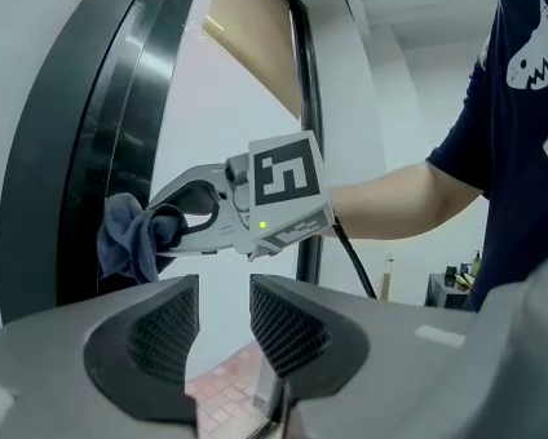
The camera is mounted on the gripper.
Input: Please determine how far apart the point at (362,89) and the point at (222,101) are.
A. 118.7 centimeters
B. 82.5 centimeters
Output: B
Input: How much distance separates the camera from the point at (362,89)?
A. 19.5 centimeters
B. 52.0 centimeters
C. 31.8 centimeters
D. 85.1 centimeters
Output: D
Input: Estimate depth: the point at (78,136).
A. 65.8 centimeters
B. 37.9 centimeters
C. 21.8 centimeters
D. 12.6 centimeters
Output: D
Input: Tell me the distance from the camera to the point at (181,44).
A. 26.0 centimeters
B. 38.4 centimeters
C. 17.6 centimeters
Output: A
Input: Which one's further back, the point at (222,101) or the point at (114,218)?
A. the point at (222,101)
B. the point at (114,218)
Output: A
